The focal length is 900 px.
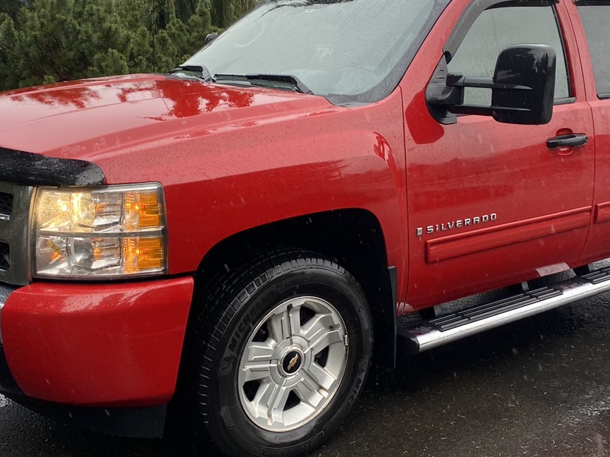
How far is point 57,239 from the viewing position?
10.0 ft

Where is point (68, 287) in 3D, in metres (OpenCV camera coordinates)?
(-0.79, 0.20, 3.06)

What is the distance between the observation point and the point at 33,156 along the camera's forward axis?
3.08 meters

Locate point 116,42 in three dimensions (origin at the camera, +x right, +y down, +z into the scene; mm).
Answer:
(-1668, -1651, 8020)

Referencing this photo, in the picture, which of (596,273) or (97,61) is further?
(97,61)

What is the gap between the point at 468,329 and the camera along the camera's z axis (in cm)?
401

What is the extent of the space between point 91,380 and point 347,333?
1089 millimetres

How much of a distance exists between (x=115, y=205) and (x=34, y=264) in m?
0.35

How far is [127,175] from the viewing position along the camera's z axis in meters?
3.02

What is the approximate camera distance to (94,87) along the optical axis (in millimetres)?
4161

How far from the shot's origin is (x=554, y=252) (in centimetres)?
451

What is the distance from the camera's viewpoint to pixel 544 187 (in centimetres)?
427

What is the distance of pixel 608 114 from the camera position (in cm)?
455

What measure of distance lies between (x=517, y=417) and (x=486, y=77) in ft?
5.12

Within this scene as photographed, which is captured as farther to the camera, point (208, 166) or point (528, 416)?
point (528, 416)

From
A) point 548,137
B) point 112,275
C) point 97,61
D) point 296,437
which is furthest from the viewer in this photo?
point 97,61

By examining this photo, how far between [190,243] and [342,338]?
88cm

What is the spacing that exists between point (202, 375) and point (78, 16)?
18.7 feet

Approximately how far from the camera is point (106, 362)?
3055 millimetres

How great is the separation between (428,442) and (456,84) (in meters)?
1.52

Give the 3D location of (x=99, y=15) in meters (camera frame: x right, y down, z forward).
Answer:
(-1.86, -1.93, 8.19)

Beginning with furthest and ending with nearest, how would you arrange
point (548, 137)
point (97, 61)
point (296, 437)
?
1. point (97, 61)
2. point (548, 137)
3. point (296, 437)

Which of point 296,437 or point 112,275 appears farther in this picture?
point 296,437
